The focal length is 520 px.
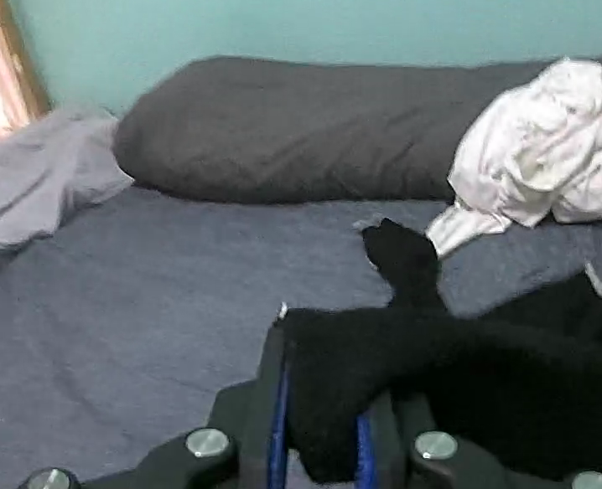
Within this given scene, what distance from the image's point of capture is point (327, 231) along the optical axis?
85.7 cm

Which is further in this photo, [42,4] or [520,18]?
[42,4]

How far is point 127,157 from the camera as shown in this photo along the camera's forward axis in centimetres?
116.1

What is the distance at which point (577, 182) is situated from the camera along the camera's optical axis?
658 millimetres

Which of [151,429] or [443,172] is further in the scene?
[443,172]

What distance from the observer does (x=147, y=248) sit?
38.01 inches

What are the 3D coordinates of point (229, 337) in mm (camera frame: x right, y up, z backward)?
(-96, -126, -681)

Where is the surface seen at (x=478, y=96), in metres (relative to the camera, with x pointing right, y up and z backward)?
(0.292, 0.241, -0.786)

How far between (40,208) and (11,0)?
43.81 inches

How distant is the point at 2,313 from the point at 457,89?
0.919m

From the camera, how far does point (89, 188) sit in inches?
47.55

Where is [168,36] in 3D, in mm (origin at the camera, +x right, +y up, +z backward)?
(-381, 589, -1348)

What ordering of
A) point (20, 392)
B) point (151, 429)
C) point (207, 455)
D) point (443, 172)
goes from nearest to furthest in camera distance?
point (207, 455) → point (151, 429) → point (20, 392) → point (443, 172)

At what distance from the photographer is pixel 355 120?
87.1 centimetres

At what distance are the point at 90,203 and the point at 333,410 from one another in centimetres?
124.0

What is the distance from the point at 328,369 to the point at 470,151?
710 mm

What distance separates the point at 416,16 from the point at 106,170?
2.757 feet

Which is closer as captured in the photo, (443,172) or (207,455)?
(207,455)

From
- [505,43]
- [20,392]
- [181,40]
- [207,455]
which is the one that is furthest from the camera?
[181,40]

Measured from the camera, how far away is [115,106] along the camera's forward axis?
161.4cm

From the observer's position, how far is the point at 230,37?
1.246 metres

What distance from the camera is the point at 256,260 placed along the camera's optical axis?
834mm

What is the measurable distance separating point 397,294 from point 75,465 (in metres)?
0.458
